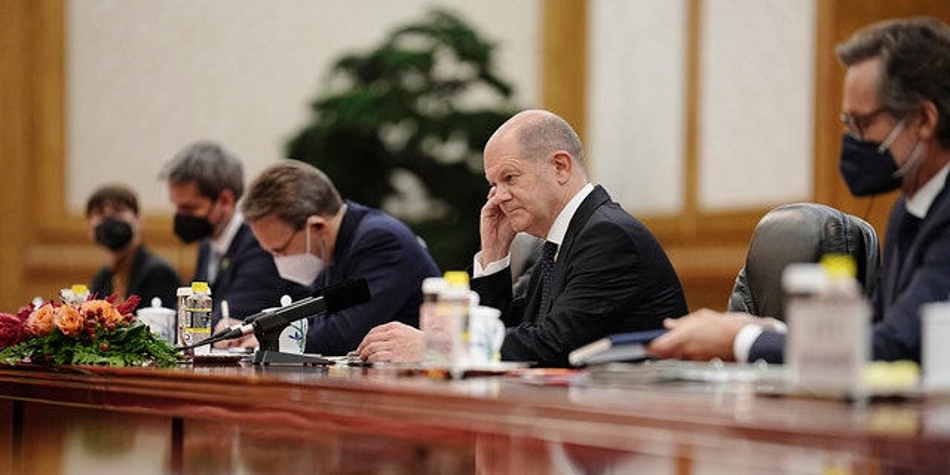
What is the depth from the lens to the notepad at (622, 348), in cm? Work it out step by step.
Edge pixels: (568, 360), (665, 331)
Real span parallel to the image plane ≈ 18.2 cm
Span in the image = √((665 - 568)² + (360 - 331)²) = 101 px
Focal length ≈ 2930 px
Depth = focal length × real span / span in the image = 2930 × 18.2 / 101 = 528.0 cm
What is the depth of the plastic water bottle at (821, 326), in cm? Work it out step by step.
Edge pixels: (827, 255), (830, 396)
Real span parallel to the image plane ≈ 20.3 cm
Span in the image = √((830 - 827)² + (396 - 255)²) = 141 px
Depth = focal length × real span / span in the image = 2930 × 20.3 / 141 = 421.8 cm
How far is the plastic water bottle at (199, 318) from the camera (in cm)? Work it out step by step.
Edge pixels: (198, 281), (197, 354)
Real span parallel to the image plane ≈ 21.8 cm
Span in the image = √((198 - 197)² + (354 - 281)²) = 73 px
Depth = focal length × real span / span in the image = 2930 × 21.8 / 73 = 875.0 cm
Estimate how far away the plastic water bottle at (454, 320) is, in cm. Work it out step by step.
Edge pixels: (455, 271), (455, 369)
Real span parallel to the image plane ≈ 19.1 cm
Span in the image = 369 - 271 = 98 px
Depth = focal length × real span / span in the image = 2930 × 19.1 / 98 = 571.1 cm
